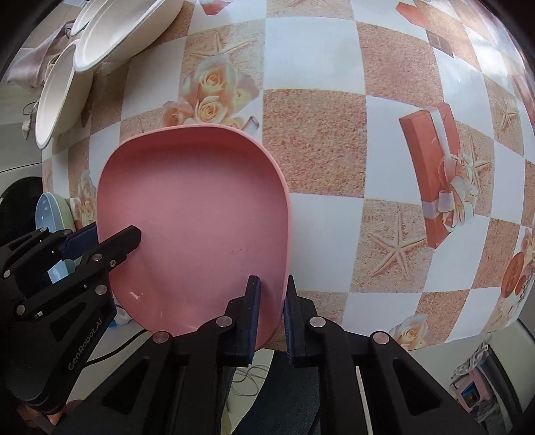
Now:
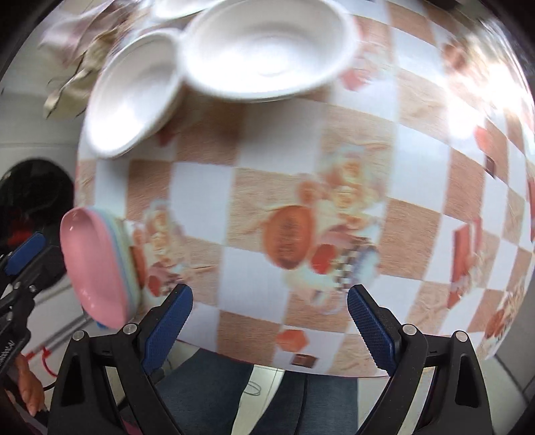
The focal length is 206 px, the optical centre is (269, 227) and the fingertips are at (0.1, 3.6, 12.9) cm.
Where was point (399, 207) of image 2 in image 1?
[285, 97]
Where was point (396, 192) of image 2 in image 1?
[275, 81]
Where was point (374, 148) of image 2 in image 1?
[237, 50]
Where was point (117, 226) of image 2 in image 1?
[64, 205]
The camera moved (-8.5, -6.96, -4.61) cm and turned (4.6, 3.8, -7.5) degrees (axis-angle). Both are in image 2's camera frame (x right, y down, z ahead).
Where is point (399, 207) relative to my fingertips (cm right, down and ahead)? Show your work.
Match in image 1: (285, 97)
Lens distortion: too large to triangulate
Estimated depth ≈ 18.3 cm
Right of the camera ≈ 13.5 cm
Down from the camera ≈ -2.1 cm
Offset = (right, down, depth) - fingertips = (13.5, -2.1, 18.3) - (0.1, 3.6, 12.9) = (13.4, -5.7, 5.4) cm
If I closed now, would that point be between the fingertips? no
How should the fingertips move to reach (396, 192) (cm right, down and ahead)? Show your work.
Match in image 1: (275, 81)
Lens distortion: too large to triangulate
Estimated depth ≈ 18.0 cm
Right of the camera ≈ 13.0 cm
Down from the camera ≈ -3.6 cm
Offset = (right, down, depth) - fingertips = (13.0, -3.6, 18.0) - (0.1, 3.6, 12.9) = (12.9, -7.2, 5.1) cm
If I closed now, would that point be between the fingertips? no
